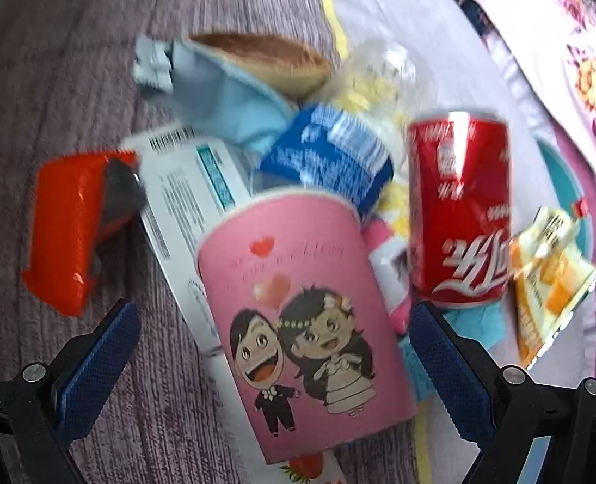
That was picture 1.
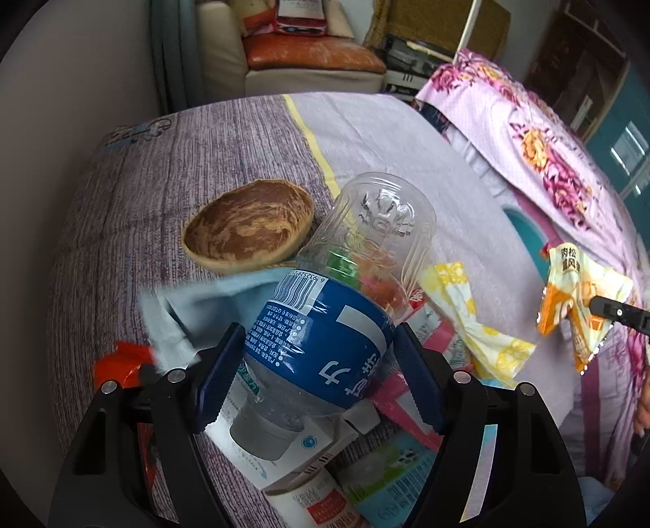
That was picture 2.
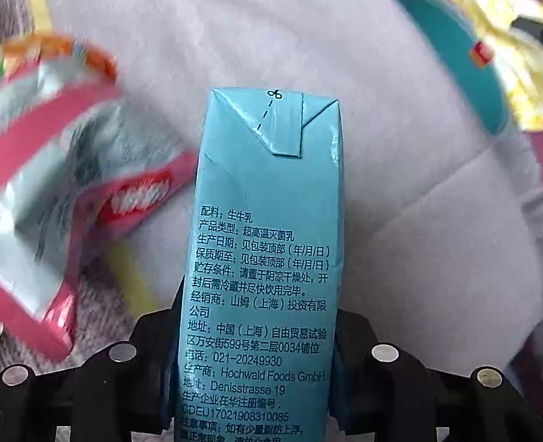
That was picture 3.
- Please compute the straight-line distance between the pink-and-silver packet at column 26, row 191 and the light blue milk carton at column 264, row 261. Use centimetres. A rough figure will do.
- 7 centimetres
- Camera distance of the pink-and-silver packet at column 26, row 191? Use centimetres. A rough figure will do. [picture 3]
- 8 centimetres
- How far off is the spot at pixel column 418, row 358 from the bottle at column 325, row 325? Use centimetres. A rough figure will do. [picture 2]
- 4 centimetres
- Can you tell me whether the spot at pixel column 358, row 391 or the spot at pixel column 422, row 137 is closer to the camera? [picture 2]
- the spot at pixel column 358, row 391
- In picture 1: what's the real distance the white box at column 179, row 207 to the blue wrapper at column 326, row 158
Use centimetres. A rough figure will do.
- 8 centimetres
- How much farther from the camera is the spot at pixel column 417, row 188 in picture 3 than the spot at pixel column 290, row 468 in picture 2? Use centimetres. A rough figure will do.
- 8 centimetres
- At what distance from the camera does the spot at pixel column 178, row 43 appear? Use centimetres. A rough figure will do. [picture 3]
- 17 centimetres
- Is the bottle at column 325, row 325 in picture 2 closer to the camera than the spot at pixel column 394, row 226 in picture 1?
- yep
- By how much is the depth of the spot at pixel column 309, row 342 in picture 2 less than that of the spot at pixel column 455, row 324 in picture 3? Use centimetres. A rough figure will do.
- 9 centimetres
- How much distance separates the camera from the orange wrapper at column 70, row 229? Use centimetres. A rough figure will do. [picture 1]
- 13 centimetres
